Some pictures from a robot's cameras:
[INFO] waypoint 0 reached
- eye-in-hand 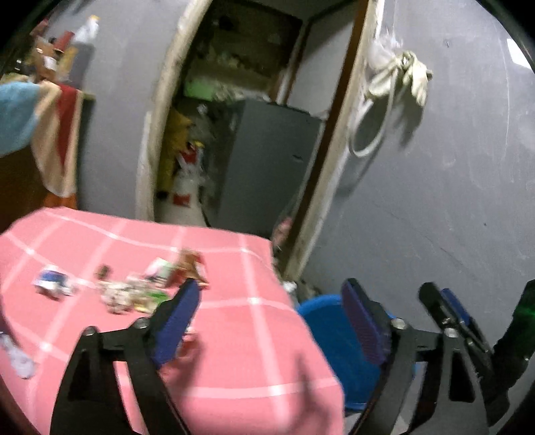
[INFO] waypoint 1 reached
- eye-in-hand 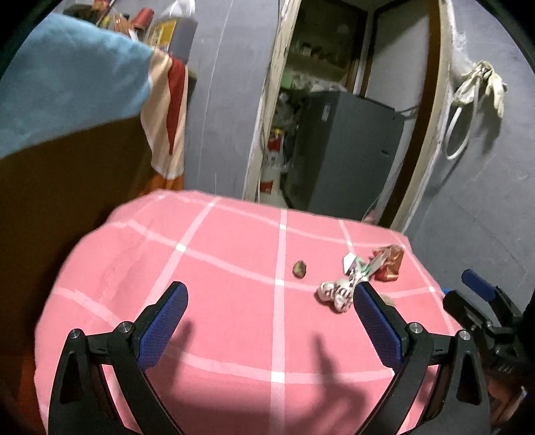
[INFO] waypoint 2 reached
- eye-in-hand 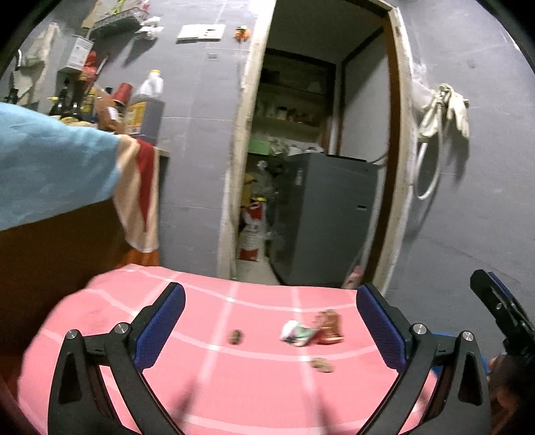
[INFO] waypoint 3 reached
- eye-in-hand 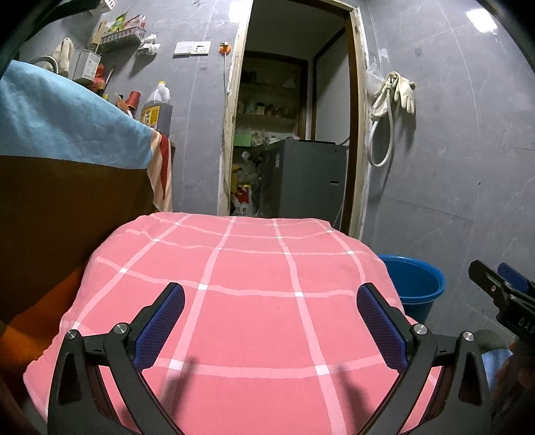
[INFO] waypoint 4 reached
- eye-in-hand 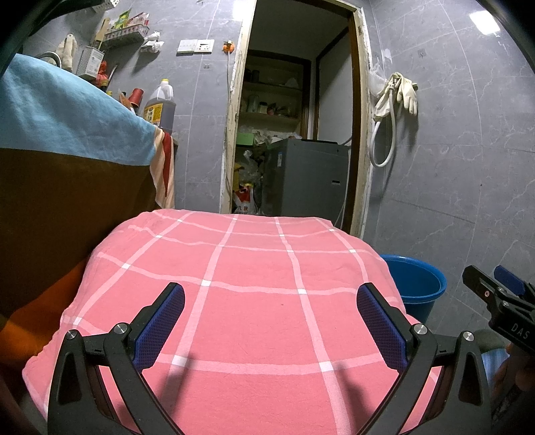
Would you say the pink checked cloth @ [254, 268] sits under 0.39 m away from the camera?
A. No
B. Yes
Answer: B
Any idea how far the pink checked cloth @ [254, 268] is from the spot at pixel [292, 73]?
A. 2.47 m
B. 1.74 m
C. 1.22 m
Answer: A
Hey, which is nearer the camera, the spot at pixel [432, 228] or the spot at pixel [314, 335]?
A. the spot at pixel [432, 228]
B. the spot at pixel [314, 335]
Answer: B
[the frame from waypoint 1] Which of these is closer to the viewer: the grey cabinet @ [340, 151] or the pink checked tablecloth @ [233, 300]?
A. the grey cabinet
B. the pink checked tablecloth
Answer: B
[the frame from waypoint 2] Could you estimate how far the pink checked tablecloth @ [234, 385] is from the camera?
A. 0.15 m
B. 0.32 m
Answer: A
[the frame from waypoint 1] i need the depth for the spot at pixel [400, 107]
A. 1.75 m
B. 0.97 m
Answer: B
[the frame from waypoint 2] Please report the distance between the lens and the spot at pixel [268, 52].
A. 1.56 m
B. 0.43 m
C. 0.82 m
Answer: A
